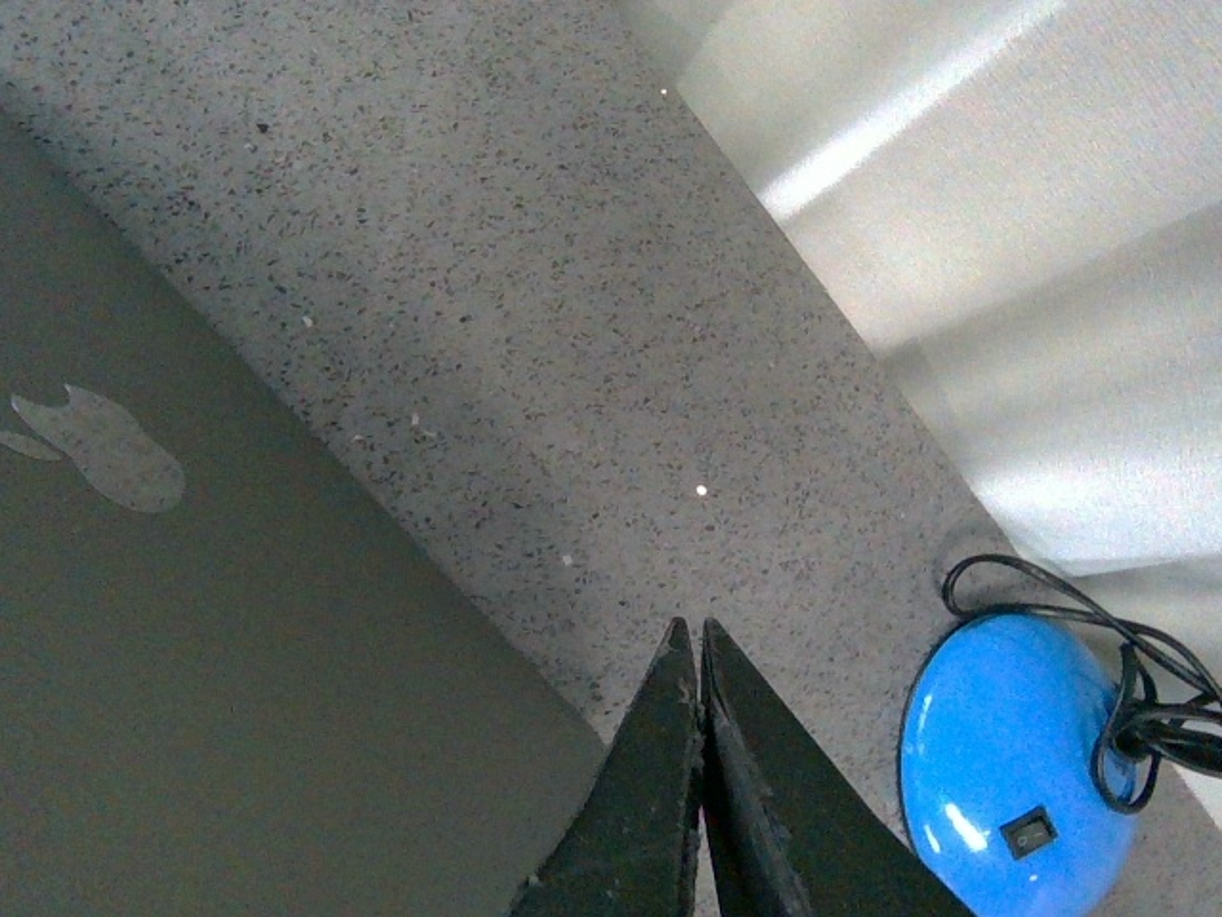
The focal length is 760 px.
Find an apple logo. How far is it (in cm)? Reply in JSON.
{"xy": [125, 467], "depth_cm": 22.0}
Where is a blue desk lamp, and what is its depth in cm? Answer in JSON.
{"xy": [1024, 749], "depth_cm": 31.1}
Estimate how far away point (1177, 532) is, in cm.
28.7
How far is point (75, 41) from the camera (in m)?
0.240
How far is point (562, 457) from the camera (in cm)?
28.1
